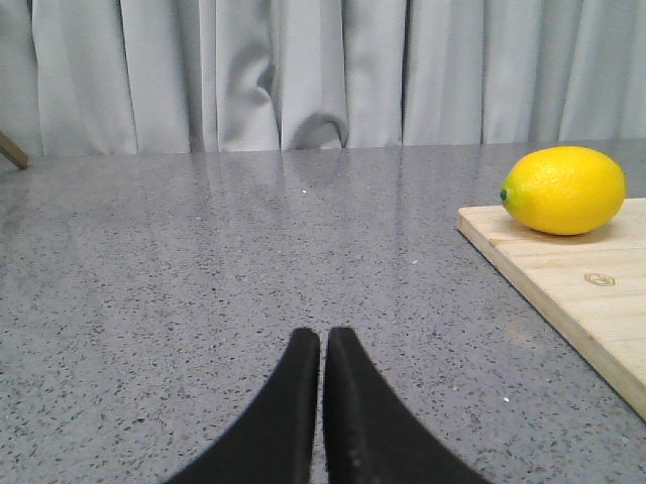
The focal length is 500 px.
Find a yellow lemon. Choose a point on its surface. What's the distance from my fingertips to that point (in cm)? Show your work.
Where the fingertips would meet: pixel (321, 363), depth ≈ 11.6 cm
Yellow lemon: pixel (561, 191), depth ≈ 33.6 cm
Forward = object depth - fingertip depth = 33.6 - 11.6 = 22.0 cm
Right of the fingertips ≈ 16.0 cm
Down from the fingertips ≈ -5.4 cm
Total distance = sqrt(forward^2 + right^2 + down^2) = sqrt(22.0^2 + 16.0^2 + (-5.4)^2) = 27.7 cm
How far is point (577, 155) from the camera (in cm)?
34.9
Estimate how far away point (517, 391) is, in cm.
24.0
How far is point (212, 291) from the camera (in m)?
0.334
